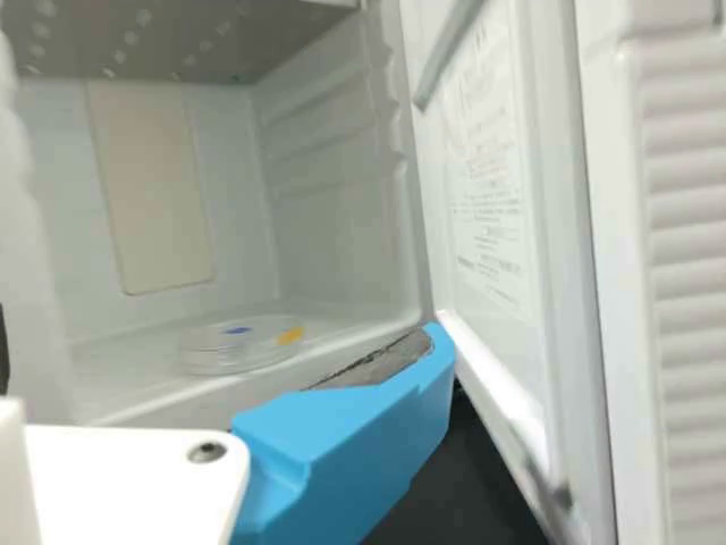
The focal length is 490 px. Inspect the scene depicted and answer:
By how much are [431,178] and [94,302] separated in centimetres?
39.0

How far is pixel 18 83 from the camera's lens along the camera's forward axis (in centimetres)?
48.6

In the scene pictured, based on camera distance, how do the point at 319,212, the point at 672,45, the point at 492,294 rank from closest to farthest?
the point at 672,45 < the point at 492,294 < the point at 319,212

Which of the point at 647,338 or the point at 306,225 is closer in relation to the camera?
the point at 647,338

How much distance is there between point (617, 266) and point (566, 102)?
0.142ft

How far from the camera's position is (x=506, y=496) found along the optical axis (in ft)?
0.96

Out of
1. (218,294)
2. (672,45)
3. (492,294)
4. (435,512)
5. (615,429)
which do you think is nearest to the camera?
(672,45)

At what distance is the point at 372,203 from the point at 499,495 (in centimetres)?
27.3

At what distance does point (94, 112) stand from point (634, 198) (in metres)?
0.55

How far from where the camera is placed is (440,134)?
30.4 cm

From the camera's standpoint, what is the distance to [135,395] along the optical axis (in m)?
0.32

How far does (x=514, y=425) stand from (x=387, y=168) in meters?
0.29

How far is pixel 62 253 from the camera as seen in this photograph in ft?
1.68

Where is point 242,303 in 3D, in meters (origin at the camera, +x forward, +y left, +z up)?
(0.623, 0.158, -0.040)

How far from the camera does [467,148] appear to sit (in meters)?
0.24

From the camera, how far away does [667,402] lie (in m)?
0.11

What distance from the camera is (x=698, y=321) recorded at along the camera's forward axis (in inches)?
4.16

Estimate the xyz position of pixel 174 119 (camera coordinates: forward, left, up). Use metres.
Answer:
(0.560, 0.217, 0.171)

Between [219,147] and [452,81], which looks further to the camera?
[219,147]

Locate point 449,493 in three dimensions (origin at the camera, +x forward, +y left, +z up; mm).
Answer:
(302, -50, -135)

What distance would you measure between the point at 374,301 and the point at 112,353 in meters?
0.25

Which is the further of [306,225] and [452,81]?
[306,225]

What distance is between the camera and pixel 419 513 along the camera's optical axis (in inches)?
11.33
